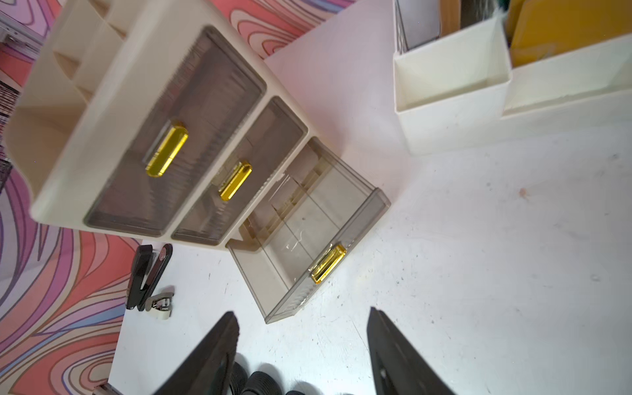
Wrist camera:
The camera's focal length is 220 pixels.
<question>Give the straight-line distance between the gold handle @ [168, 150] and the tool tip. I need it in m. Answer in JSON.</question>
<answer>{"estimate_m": 0.180}</answer>
